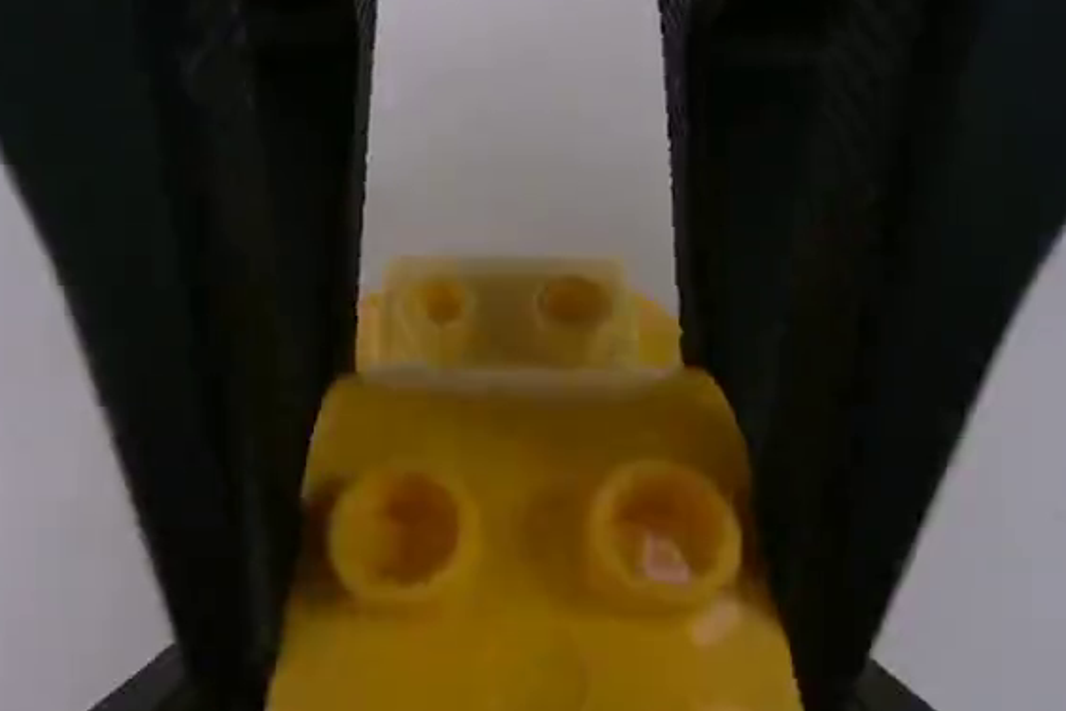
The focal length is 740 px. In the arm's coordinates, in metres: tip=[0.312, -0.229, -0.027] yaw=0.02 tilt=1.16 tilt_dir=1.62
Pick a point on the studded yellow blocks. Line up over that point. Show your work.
Studded yellow blocks: at (530, 554)
Where the gripper would land: (507, 621)
Offset right in the image ~ 0.004 m
Offset up in the image ~ -0.012 m (measured parallel to the ground, though from here the point appears above the landing spot)
Image right, in the arm's axes = (cos(yaw), sin(yaw)) = (cos(0.02), sin(0.02)) = (1.000, 0.020)
Image up, in the arm's axes = (-sin(yaw), cos(yaw)) = (-0.020, 1.000)
Move = offset right * image right + offset up * image up = 0.004 * (1.000, 0.020) + (-0.012) * (-0.020, 1.000) = (0.004, -0.012) m
New position = tip + move = (0.312, -0.229) + (0.004, -0.012) = (0.316, -0.241) m
Distance to move = sqrt(0.004**2 + (-0.012)**2) = 0.013 m
Lined up before the move (within 0.02 m)? 0.013 < 0.02, so yes
